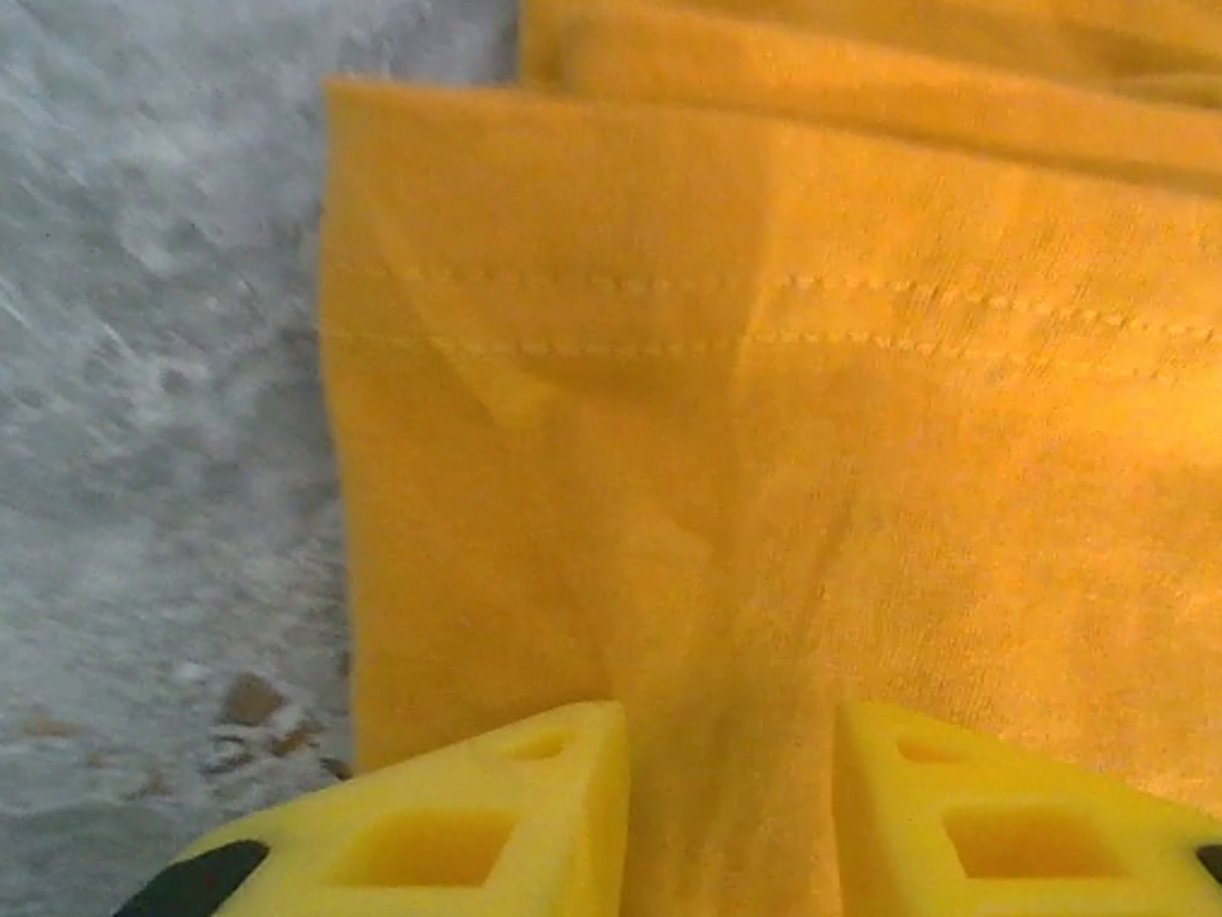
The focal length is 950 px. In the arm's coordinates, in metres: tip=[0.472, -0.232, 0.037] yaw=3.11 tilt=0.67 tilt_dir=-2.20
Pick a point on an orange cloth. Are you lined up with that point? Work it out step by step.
Orange cloth: at (915, 323)
Going straight down, the gripper lands at: (710, 741)
Gap right in the image ≈ 0.019 m
Gap up in the image ≈ 0.044 m
Image right, in the arm's axes = (cos(yaw), sin(yaw)) = (cos(3.11), sin(3.11)) = (-1.000, 0.032)
Image up, in the arm's axes = (-sin(yaw), cos(yaw)) = (-0.032, -1.000)
Move = gap right · image right + gap up · image up = 0.019 · (-1.000, 0.032) + 0.044 · (-0.032, -1.000) = (-0.020, -0.043) m
Target = tip + move = (0.472, -0.232) + (-0.020, -0.043) = (0.452, -0.275) m
Length of the move = √((-0.020)² + (-0.043)²) = 0.047 m
Lined up (within 0.02 m)? 0.047 ≥ 0.02, so no
